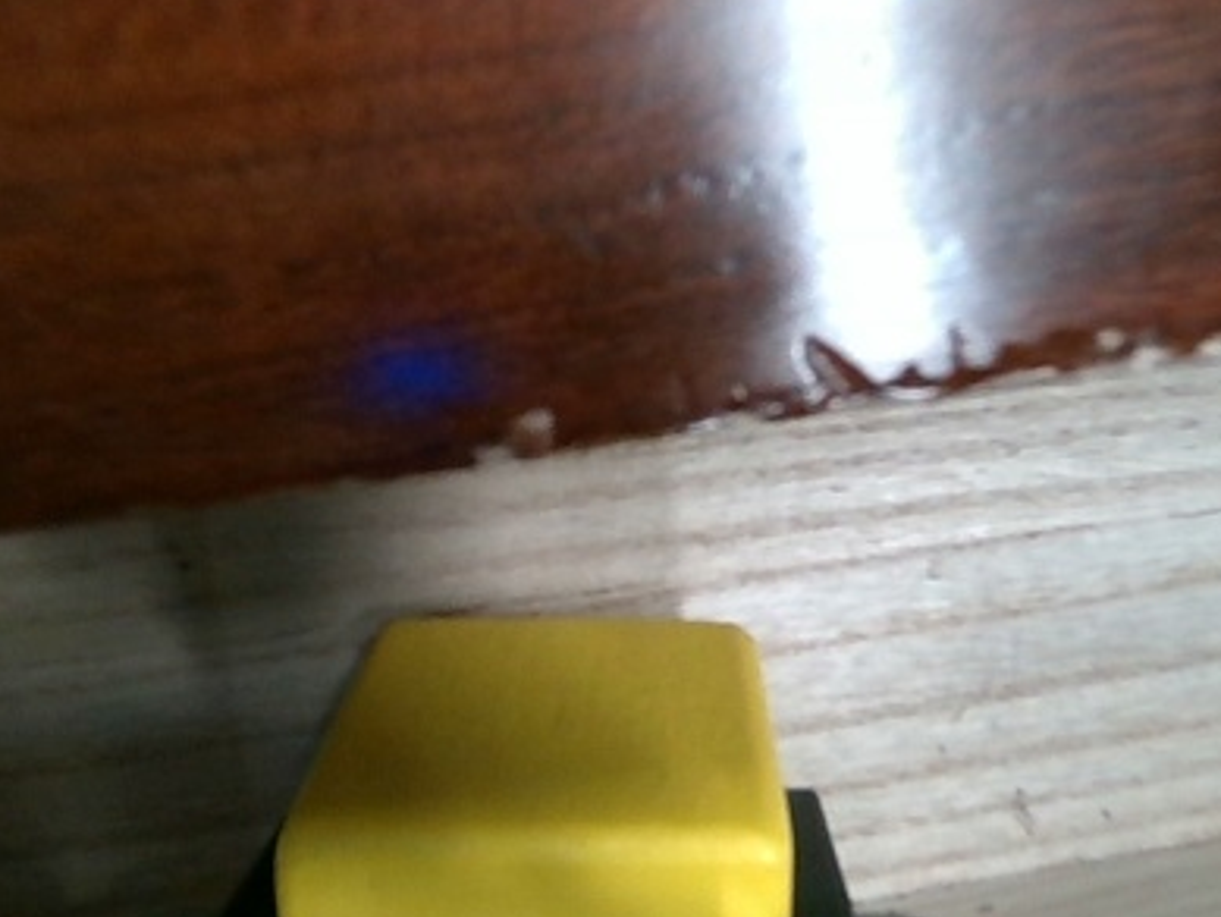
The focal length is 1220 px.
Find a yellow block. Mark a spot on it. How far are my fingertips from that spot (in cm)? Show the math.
Where the fingertips would meet: pixel (568, 855), depth ≈ 16.4 cm
Yellow block: pixel (538, 849), depth ≈ 11.2 cm
Forward = object depth - fingertip depth = 11.2 - 16.4 = -5.2 cm
Right of the fingertips ≈ 0.1 cm
Down from the fingertips ≈ -1.9 cm
Straight-line distance = √(forward² + right² + down²) = √((-5.2)² + 0.1² + (-1.9)²) = 5.5 cm
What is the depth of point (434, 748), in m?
0.127
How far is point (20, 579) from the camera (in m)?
0.160
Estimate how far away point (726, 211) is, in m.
0.101
